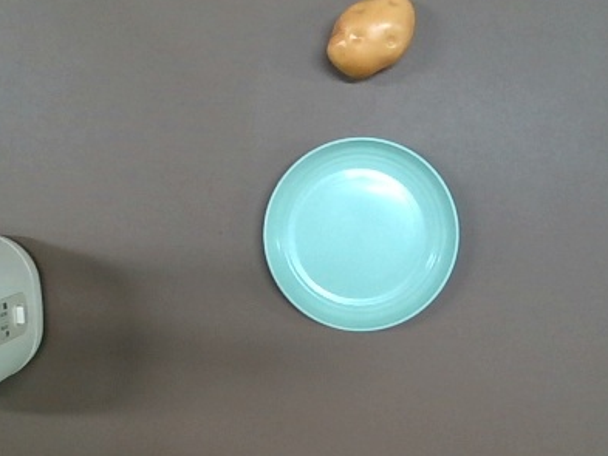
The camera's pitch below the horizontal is 84°.
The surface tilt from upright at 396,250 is 89°.
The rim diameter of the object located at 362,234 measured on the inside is 0.18 meters.
